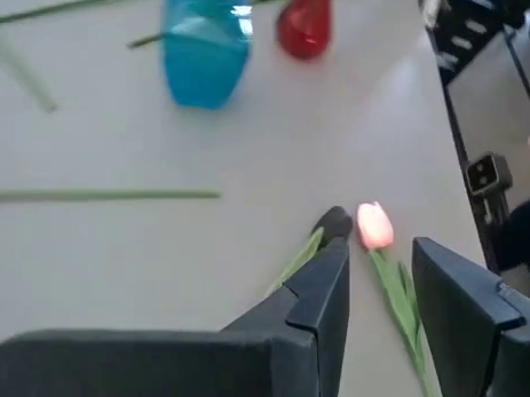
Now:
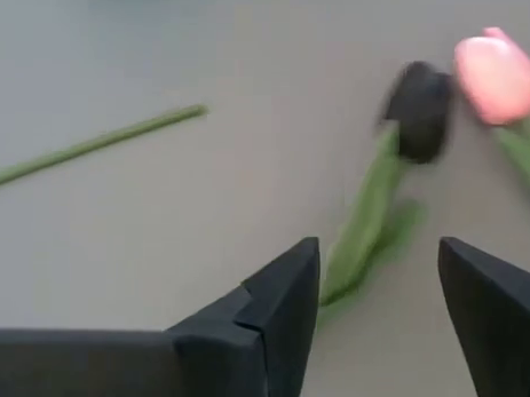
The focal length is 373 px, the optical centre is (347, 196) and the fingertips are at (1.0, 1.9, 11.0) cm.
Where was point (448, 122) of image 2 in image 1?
[346, 240]
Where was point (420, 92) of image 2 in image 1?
[336, 220]
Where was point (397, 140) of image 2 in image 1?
[320, 238]
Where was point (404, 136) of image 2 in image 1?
[324, 239]
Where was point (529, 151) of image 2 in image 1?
[384, 266]
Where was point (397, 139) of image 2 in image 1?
[320, 240]
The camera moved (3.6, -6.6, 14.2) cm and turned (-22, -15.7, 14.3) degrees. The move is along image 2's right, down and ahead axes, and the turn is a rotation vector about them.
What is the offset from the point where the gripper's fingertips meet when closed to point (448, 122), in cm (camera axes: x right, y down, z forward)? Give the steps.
Same point in image 1: (346, 240)
Lens distortion: small
Corrected for the turn = (346, 240) rotated by (22, 15.7, -14.3) degrees = (446, 79)
Parallax in y = 79 - 122 = -43 px
Pixels from centre = 79 - 196 = -117 px
Depth = (focal length × move down - pixels from centre × move ahead) / parallax = (373 × (-6.6) - (-117) × 14.2) / (-43) = (-2461.8 - (-1661.4)) / (-43) = -800.4 / (-43) = 18.6 cm
Right of the camera = (x - centre x) × depth / focal length = (448 - 347) × 18.6 / 373 = 5.0 cm
Down from the camera = (y - centre y) × depth / focal length = (122 - 196) × 18.6 / 373 = -3.7 cm
Offset = (right, down, depth) - fingertips = (5.0, -3.7, 18.6) - (1.0, 1.9, 11.0) = (4.0, -5.6, 7.6) cm
Between the fingers? no
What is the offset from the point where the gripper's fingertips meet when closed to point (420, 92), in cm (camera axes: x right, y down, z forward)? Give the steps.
Same point in image 1: (336, 220)
Lens distortion: small
Corrected for the turn = (336, 220) rotated by (22, 15.7, -14.3) degrees = (430, 60)
Parallax in y = 60 - 92 = -32 px
Pixels from centre = 60 - 196 = -136 px
Depth = (focal length × move down - pixels from centre × move ahead) / parallax = (373 × (-6.6) - (-136) × 14.2) / (-32) = (-2461.8 - (-1931.2)) / (-32) = -530.6 / (-32) = 16.6 cm
Right of the camera = (x - centre x) × depth / focal length = (420 - 347) × 16.6 / 373 = 3.2 cm
Down from the camera = (y - centre y) × depth / focal length = (92 - 196) × 16.6 / 373 = -4.6 cm
Offset = (right, down, depth) - fingertips = (3.2, -4.6, 16.6) - (1.0, 1.9, 11.0) = (2.2, -6.5, 5.6) cm
Between the fingers? no
